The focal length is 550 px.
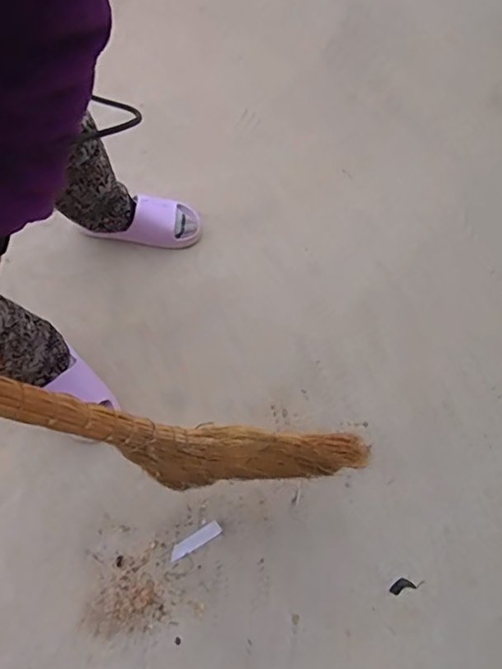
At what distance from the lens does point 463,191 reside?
1240 millimetres

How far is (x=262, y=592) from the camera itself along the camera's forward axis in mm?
940

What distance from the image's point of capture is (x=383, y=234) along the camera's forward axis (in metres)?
1.203

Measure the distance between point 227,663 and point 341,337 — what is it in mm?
618

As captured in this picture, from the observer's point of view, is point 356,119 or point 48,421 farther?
point 356,119

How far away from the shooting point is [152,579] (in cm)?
94.6

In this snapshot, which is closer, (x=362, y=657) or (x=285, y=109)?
(x=362, y=657)

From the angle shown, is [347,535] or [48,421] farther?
[347,535]

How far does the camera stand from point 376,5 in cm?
147.2

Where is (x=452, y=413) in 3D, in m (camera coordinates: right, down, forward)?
(0.389, 0.153, 1.050)

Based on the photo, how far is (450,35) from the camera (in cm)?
139.2

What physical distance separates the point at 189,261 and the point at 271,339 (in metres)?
0.248

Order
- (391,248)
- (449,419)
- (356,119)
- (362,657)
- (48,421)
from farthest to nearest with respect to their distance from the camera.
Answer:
(356,119)
(391,248)
(449,419)
(362,657)
(48,421)

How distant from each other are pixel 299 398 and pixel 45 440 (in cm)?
49.0

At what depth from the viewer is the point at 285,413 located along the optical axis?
105.1cm

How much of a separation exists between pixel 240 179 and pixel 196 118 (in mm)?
216

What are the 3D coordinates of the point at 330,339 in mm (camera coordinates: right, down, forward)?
(160, 11, 1104)

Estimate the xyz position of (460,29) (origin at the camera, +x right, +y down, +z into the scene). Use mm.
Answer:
(536, -780, 1399)

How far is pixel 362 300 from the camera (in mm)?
1135

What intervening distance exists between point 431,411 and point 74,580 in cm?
71.6

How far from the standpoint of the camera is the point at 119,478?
101.7cm

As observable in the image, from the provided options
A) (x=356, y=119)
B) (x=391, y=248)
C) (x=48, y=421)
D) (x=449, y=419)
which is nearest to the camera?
(x=48, y=421)

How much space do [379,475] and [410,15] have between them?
1.188 metres
